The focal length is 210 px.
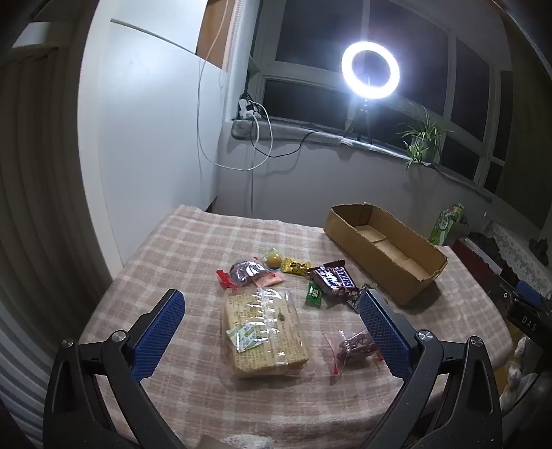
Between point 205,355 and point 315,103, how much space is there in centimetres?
155.7

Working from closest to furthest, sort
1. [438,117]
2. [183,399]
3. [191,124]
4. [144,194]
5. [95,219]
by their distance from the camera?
[183,399] → [95,219] → [144,194] → [191,124] → [438,117]

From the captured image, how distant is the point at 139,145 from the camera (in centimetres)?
28.7

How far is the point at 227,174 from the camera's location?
818 mm

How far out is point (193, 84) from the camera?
15.88 inches

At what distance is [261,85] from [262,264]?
4.475 ft

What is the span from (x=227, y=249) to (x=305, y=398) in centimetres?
27.1

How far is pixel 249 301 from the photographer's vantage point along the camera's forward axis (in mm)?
232

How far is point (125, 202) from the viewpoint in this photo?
28.1cm

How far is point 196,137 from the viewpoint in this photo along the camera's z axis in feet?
1.70

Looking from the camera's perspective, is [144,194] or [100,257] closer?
[100,257]

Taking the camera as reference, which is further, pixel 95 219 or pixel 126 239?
pixel 126 239

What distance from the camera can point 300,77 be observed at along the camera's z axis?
3.851 feet

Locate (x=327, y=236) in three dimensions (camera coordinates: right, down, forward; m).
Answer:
(0.121, 0.014, 0.453)

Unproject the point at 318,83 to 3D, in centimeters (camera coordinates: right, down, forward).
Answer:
(31.9, -100.8, 118.6)

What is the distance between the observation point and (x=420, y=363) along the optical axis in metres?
0.05

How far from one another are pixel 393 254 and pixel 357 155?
1.576ft
